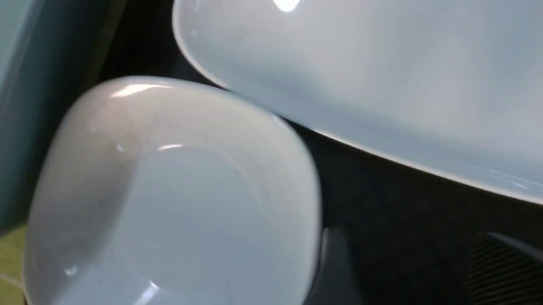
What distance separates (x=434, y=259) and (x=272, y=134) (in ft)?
0.291

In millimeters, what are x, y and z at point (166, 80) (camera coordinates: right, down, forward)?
(-44, -32, 160)

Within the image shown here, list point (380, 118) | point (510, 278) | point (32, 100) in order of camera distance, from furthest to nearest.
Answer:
point (380, 118) → point (32, 100) → point (510, 278)

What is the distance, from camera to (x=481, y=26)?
0.172 meters

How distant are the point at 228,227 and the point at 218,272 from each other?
0.069 ft

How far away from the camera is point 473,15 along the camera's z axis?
173 mm

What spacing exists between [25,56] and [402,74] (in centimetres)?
15.1

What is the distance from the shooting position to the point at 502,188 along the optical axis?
0.534 ft

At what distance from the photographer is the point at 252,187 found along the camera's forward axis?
6.91 inches

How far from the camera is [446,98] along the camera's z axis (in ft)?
0.560

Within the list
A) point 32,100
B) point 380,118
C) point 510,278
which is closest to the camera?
point 510,278

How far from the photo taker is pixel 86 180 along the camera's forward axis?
17.0cm

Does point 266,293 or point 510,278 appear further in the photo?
point 266,293

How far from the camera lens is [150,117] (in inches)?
6.64

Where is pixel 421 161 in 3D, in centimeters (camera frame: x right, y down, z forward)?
(6.4, 0.2, 16.7)

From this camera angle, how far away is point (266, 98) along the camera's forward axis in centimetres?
17.2

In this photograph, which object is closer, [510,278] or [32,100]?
[510,278]

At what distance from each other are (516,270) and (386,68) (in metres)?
0.107

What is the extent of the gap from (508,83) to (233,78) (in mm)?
121

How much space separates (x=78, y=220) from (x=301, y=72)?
0.119 metres

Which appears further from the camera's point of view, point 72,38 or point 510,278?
point 72,38

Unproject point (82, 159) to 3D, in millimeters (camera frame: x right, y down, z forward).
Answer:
(-83, 1, 168)

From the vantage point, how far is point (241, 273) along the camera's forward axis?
173 mm
